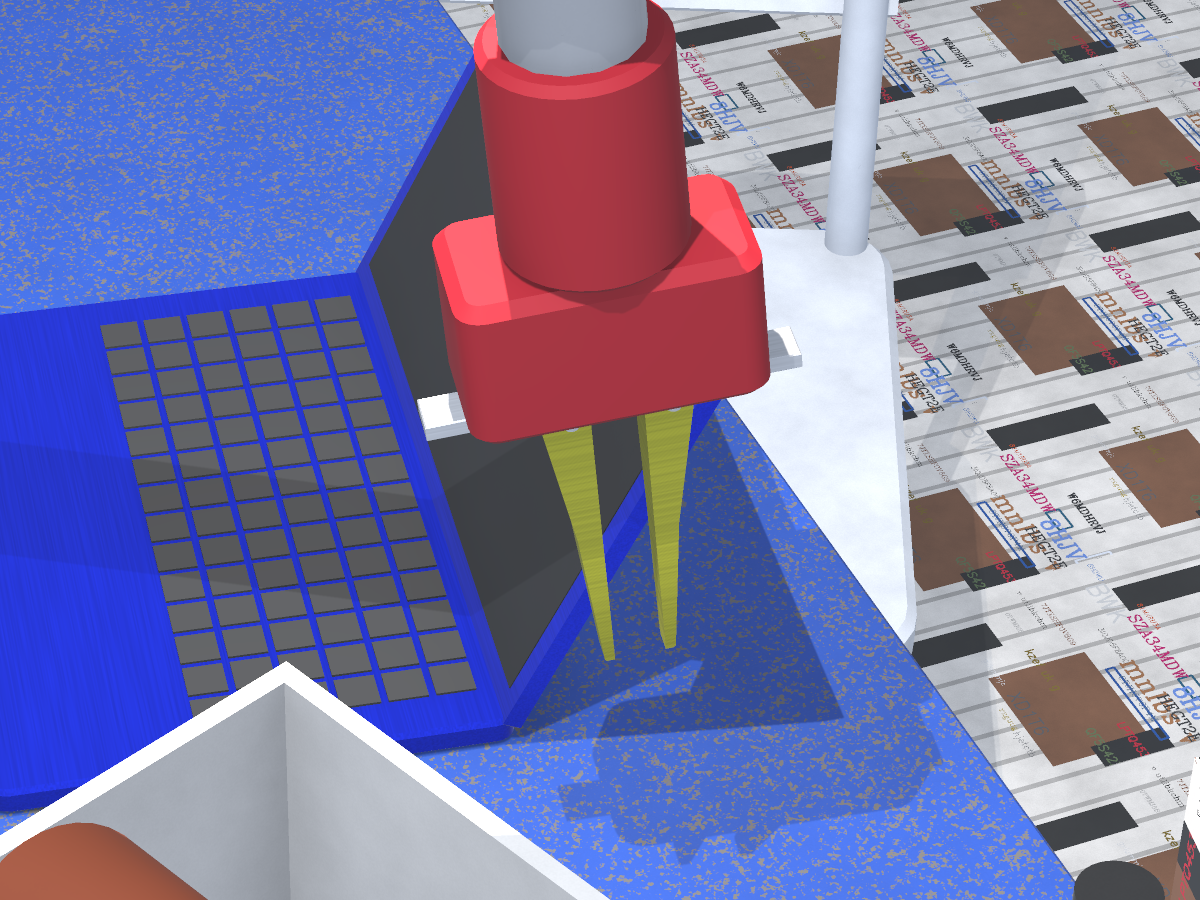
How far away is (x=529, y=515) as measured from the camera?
1551 millimetres

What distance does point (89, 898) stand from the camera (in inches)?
47.07

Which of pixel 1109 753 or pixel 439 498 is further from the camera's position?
pixel 1109 753

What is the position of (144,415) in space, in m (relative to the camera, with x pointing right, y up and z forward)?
(-0.193, 0.015, 1.670)

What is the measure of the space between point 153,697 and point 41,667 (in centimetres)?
4.8

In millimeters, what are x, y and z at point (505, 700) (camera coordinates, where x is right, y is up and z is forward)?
(-37, -98, 1533)

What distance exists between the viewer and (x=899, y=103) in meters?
3.51

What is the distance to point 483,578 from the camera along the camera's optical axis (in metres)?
1.57

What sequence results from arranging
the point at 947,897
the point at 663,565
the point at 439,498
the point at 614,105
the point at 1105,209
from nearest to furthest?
the point at 614,105 → the point at 663,565 → the point at 947,897 → the point at 439,498 → the point at 1105,209

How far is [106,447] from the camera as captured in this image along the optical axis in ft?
5.43

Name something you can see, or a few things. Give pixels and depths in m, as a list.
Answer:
- laptop (280,507): 1.627 m

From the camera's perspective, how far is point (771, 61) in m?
3.56

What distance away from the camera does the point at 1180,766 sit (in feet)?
9.36

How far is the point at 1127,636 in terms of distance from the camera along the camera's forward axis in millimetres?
2962

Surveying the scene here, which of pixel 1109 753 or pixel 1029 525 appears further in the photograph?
pixel 1029 525

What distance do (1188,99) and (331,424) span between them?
6.543 ft

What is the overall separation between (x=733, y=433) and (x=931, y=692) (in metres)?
0.18

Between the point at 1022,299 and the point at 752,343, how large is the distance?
2.06 m
